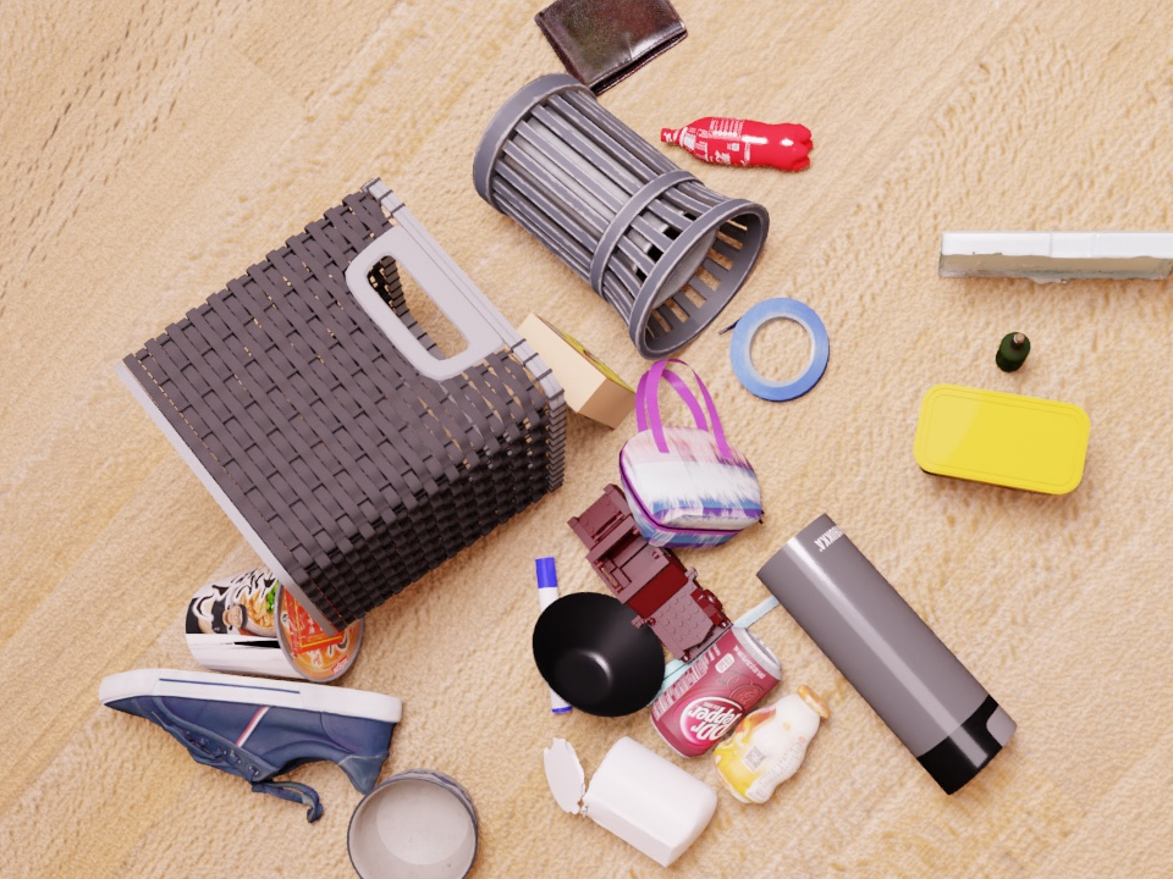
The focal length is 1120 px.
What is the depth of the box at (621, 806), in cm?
98.0
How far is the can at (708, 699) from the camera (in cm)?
98.3
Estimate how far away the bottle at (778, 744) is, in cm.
96.9
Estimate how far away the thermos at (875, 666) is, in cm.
94.8
